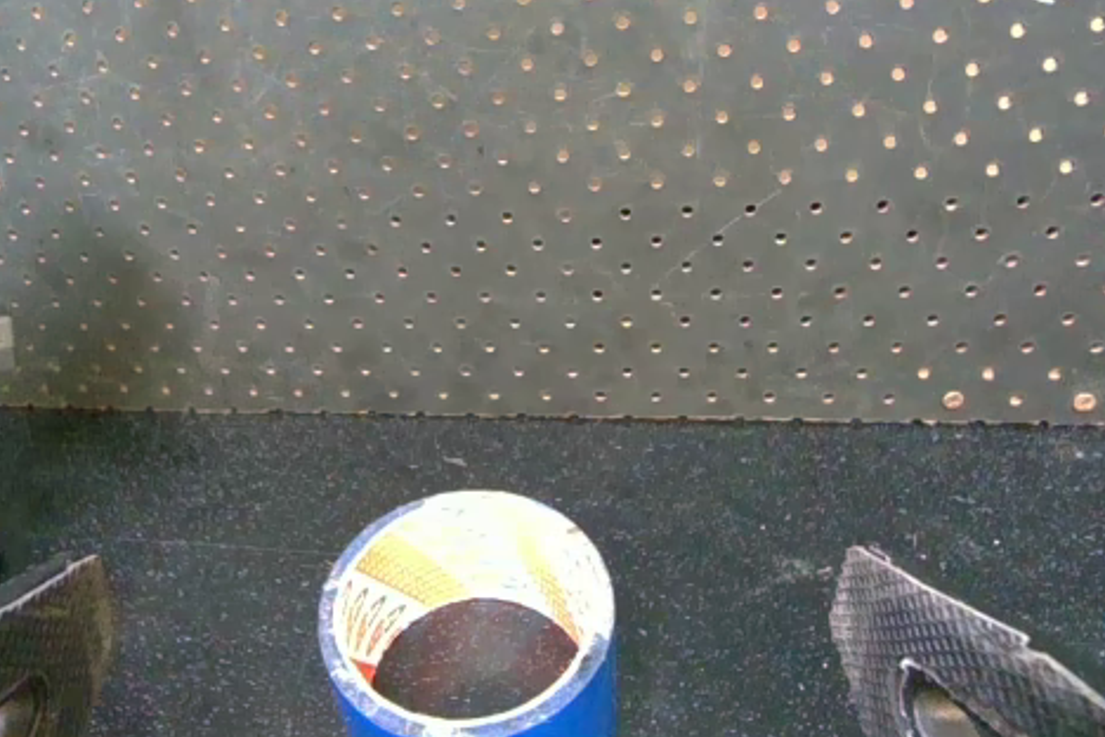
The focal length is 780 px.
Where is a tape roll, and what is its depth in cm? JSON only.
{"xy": [471, 553], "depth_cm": 27.5}
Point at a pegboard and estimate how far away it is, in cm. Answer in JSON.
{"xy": [770, 161], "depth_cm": 30.7}
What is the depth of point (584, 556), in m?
0.228
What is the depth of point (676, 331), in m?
0.347
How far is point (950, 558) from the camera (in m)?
0.282
